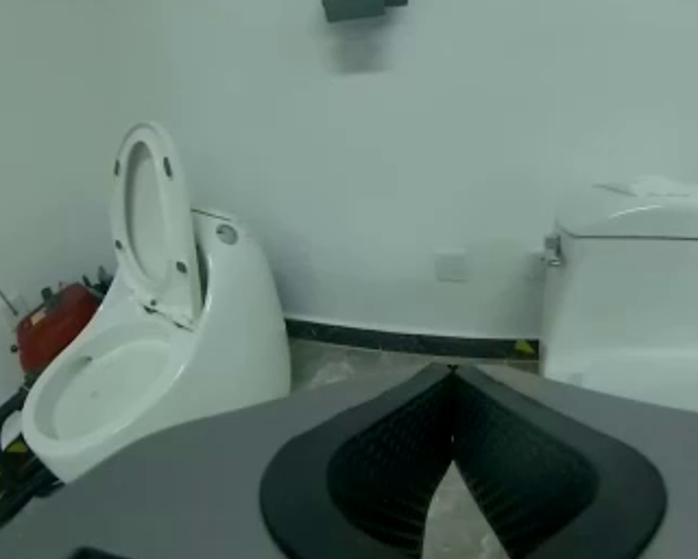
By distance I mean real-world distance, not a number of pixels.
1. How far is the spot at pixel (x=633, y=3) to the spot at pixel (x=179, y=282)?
~113.5 cm
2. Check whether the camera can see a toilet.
yes
